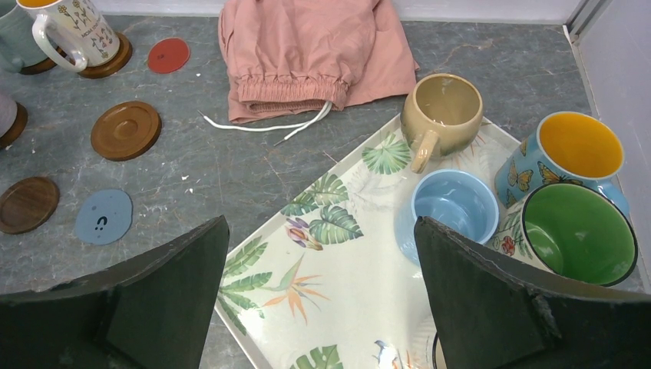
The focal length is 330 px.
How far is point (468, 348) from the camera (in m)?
0.095
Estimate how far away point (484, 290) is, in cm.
8.5
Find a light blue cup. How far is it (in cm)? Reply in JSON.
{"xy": [453, 199], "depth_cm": 41.6}
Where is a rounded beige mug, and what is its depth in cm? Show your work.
Pixel: (432, 127)
Opposite edges: (404, 135), (479, 93)
Apparent size = √((479 - 404)² + (135 - 93)²) = 86 px
True size ≈ 10.3 cm
Depth = focal length · true size / apparent size = 330 · 10.3 / 86 = 39.5 cm
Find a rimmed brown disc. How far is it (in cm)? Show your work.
Pixel: (125, 134)
Opposite edges: (92, 142), (159, 120)
Apparent size = √((159 - 92)² + (142 - 120)²) = 71 px
True size ≈ 11.0 cm
Depth = focal length · true size / apparent size = 330 · 11.0 / 71 = 51.1 cm
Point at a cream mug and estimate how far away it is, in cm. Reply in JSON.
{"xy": [68, 19], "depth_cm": 50.6}
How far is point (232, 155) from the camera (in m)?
0.502
